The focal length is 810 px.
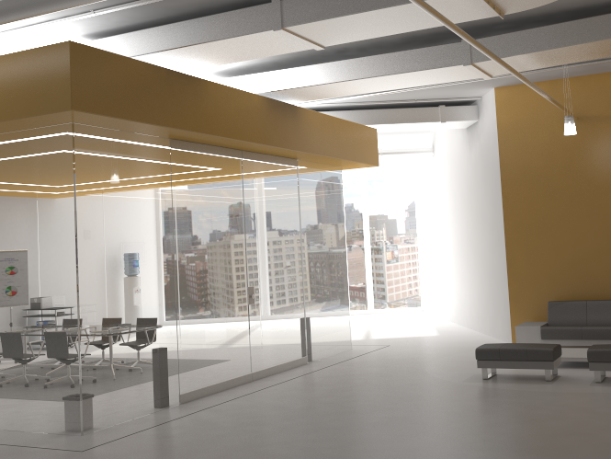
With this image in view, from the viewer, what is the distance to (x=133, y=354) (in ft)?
30.7

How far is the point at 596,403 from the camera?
29.1 feet

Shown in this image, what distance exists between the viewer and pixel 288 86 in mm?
11262

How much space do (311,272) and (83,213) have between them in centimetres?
541

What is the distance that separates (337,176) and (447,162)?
15.0 feet

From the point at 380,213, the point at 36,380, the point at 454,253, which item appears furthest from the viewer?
the point at 380,213

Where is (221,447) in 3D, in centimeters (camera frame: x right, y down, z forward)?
(-78, 204, 775)

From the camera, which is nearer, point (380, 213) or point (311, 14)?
point (311, 14)

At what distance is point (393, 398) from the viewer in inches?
384

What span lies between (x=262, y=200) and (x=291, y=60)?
213 centimetres

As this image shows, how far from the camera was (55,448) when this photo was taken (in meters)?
8.06

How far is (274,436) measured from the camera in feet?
26.5

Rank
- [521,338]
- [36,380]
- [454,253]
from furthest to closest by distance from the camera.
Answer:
[454,253], [521,338], [36,380]

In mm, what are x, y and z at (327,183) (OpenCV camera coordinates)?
(385, -804, 14191)

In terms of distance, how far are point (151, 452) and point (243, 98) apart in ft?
16.4

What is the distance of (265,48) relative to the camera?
9167 mm

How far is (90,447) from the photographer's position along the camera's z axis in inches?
316

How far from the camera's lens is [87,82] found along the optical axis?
817 cm

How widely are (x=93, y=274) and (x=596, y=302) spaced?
8279 millimetres

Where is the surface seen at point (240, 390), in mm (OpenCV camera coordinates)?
(-863, 2123, 10903)

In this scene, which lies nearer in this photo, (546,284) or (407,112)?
(546,284)

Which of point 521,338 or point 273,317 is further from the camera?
point 521,338

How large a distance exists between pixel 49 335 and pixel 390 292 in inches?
567
